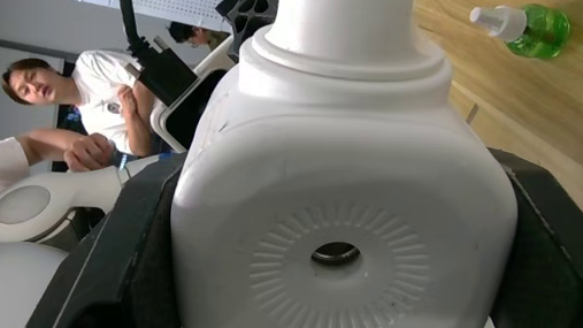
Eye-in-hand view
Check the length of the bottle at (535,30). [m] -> 0.067 m.
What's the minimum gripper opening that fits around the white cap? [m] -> 0.025 m.
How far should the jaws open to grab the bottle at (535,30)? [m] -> 0.040 m.
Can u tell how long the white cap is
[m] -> 0.038 m.
